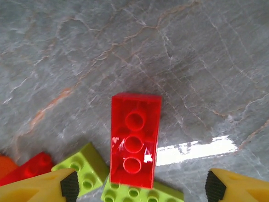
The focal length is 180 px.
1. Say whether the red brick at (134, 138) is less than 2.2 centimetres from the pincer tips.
nope
